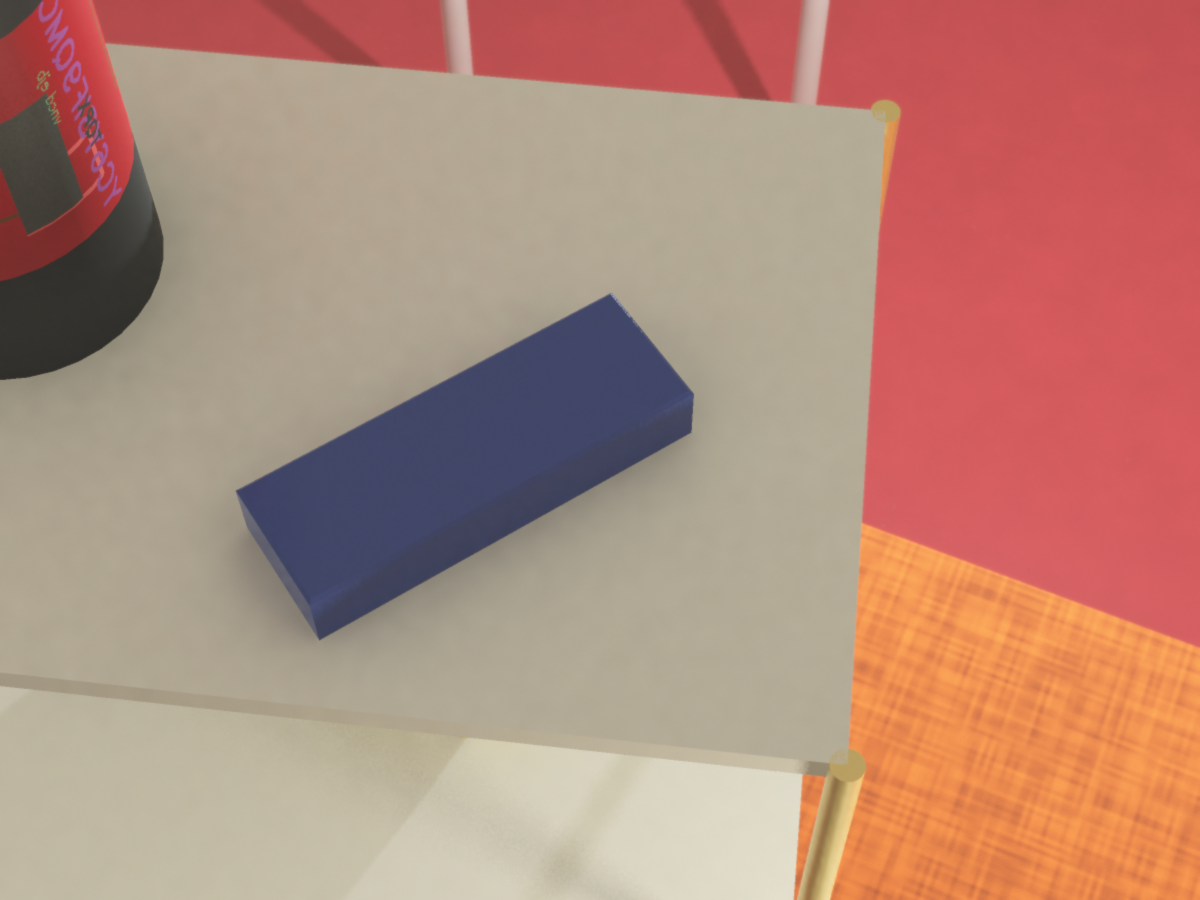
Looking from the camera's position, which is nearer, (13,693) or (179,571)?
(179,571)

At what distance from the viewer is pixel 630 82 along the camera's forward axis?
235.2 centimetres

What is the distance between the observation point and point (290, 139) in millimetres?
550

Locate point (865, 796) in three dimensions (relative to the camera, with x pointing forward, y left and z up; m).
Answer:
(1.058, -0.142, -0.185)

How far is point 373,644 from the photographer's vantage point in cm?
46.7

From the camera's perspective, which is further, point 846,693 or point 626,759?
point 626,759

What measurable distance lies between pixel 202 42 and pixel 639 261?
1976 mm

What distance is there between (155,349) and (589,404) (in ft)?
0.388

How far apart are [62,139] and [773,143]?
196mm

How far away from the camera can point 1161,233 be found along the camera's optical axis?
2.228 metres

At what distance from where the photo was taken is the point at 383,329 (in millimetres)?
516

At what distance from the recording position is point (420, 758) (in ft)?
2.150

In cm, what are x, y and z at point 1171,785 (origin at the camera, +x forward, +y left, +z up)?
(106.1, -30.6, -18.0)

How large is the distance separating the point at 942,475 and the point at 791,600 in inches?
63.70

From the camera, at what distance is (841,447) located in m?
0.496

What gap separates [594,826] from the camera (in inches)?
25.30

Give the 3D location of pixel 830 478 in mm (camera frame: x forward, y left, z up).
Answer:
(491, -57, -7)

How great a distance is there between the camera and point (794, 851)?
638mm

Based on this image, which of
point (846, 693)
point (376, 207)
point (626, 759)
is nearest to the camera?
point (846, 693)

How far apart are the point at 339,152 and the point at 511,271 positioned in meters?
0.064

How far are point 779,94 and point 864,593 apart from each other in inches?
51.91

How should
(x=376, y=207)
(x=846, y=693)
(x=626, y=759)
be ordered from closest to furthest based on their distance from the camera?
(x=846, y=693) < (x=376, y=207) < (x=626, y=759)
